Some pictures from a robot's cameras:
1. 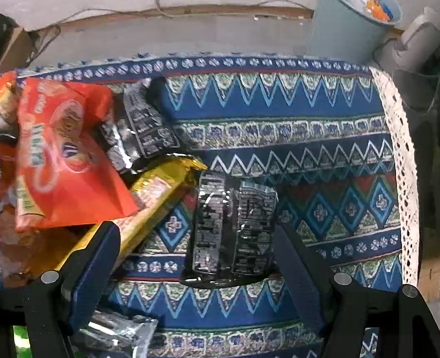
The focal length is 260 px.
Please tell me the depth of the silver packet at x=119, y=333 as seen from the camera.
189mm or so.

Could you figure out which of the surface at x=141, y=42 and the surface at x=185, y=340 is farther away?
I'd go with the surface at x=141, y=42.

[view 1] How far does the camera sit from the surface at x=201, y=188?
Roughly 215mm from the viewpoint.

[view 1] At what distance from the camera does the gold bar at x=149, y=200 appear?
The camera is 204mm from the gold bar at x=149, y=200.

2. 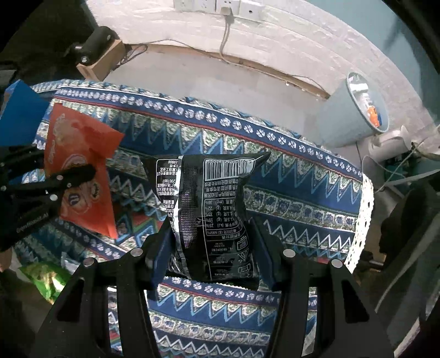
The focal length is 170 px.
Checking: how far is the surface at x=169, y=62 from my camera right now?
It's about 646mm away.

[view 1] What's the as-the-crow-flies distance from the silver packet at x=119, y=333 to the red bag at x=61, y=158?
It's about 161mm.

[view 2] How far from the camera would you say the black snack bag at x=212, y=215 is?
That's 95mm.

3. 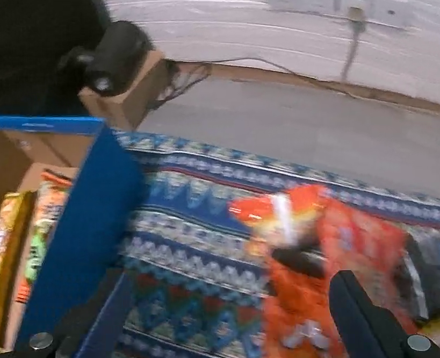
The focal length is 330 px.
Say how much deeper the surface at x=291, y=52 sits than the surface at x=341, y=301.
My estimate is 749mm.

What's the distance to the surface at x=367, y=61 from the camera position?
777mm or so.

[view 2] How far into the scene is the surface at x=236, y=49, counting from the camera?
575mm or so.

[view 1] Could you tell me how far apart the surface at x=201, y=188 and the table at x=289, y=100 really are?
131mm

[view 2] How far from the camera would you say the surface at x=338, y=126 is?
I'd estimate 484mm.

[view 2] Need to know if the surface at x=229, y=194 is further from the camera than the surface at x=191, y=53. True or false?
False.

